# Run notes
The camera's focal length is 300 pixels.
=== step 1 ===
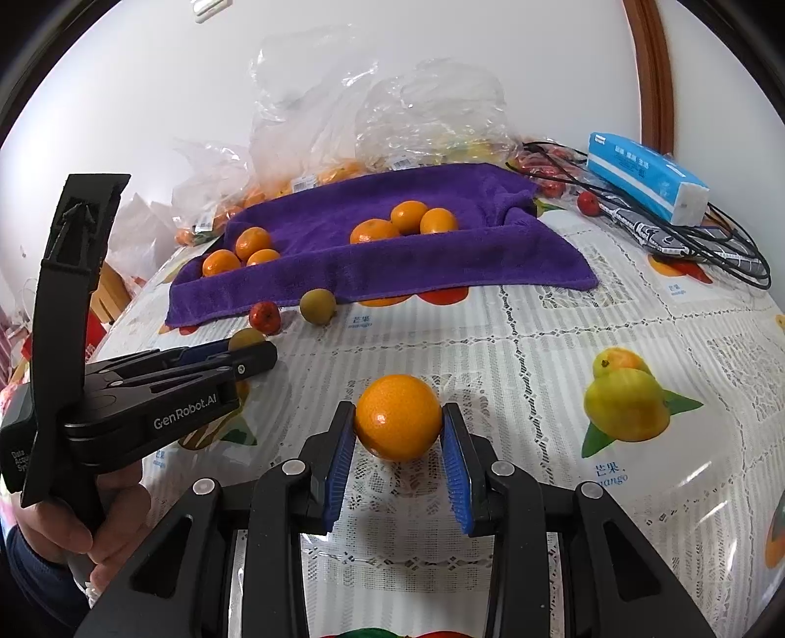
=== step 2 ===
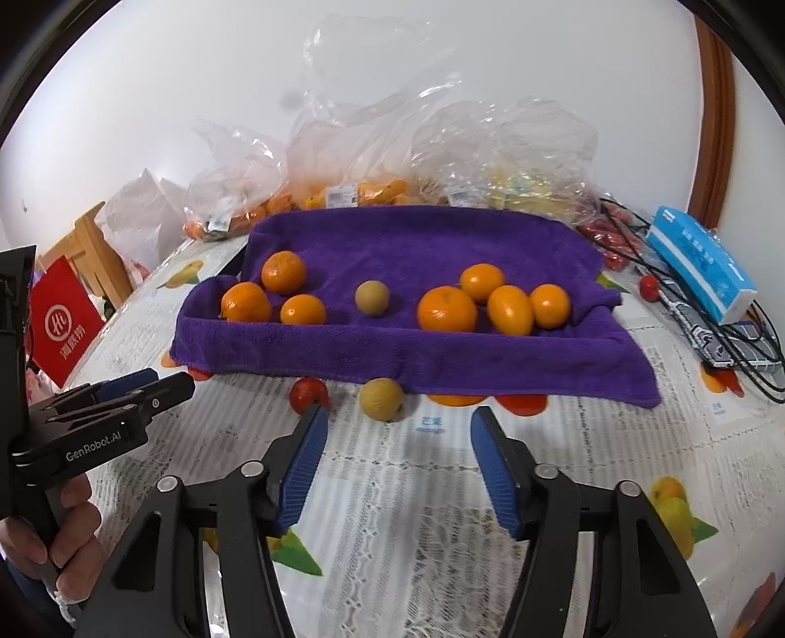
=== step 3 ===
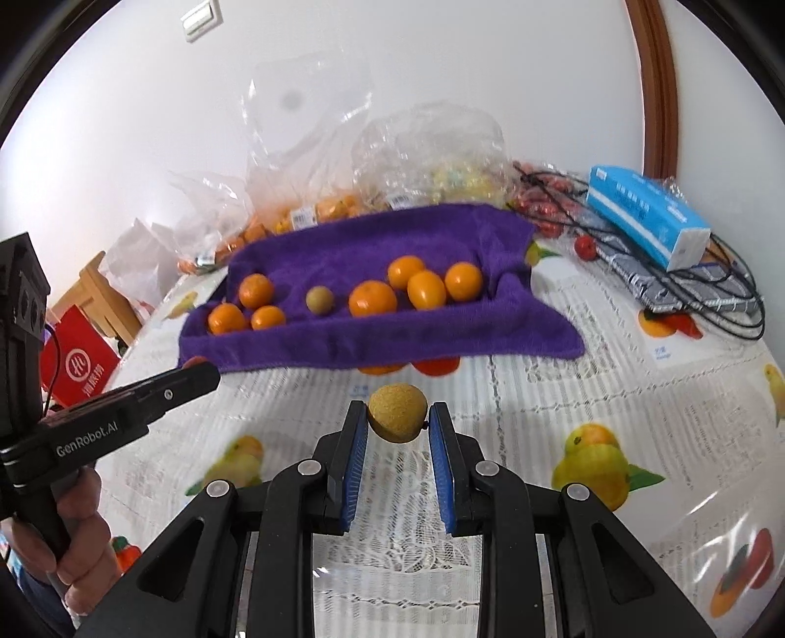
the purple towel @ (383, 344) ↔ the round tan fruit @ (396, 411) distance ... 119 millimetres.
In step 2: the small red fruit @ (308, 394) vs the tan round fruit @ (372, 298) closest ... The small red fruit.
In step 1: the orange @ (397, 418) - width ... 32 millimetres.
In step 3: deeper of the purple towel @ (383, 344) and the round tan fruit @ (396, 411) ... The purple towel.
